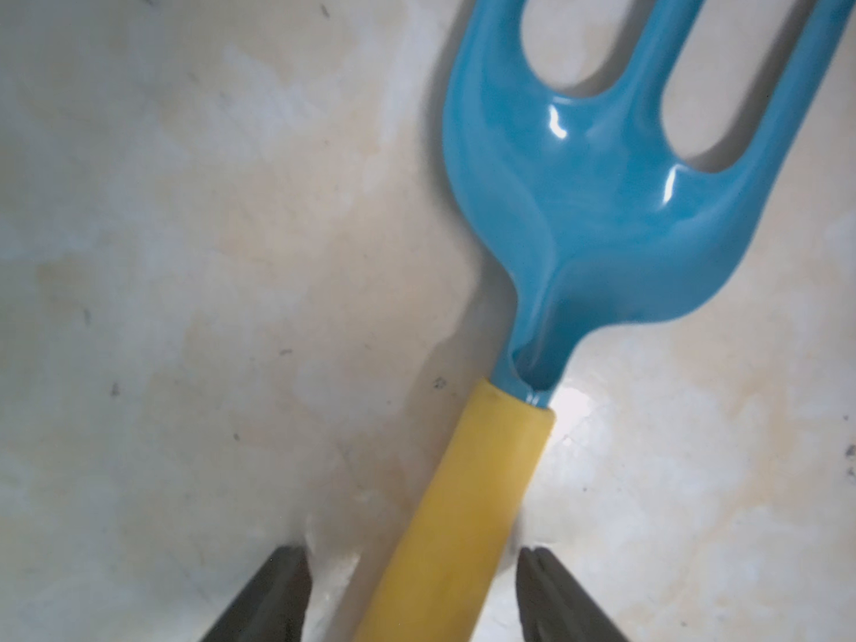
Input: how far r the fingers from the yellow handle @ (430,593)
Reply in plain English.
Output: The gap is 0.019 metres.
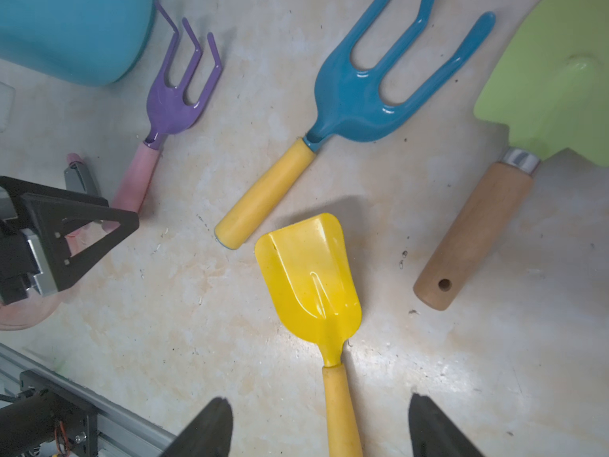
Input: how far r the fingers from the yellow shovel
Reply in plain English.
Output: The gap is 0.108 metres.
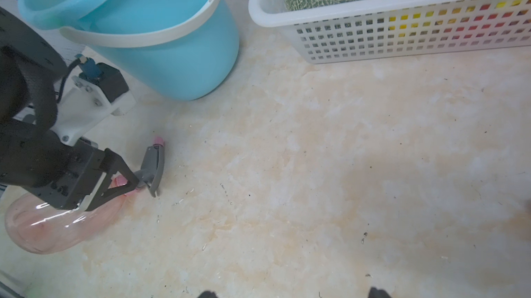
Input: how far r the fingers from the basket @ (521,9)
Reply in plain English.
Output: The gap is 0.276 metres.
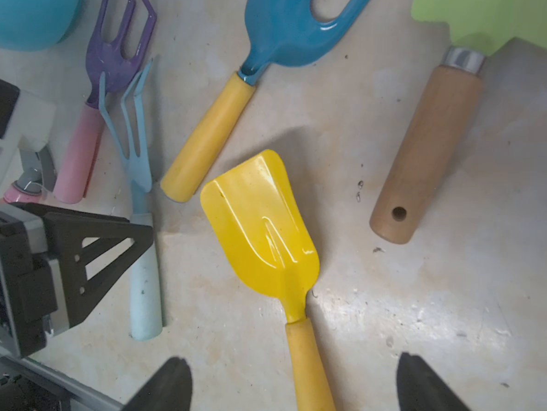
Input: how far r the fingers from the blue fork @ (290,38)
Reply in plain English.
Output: The gap is 0.159 metres.
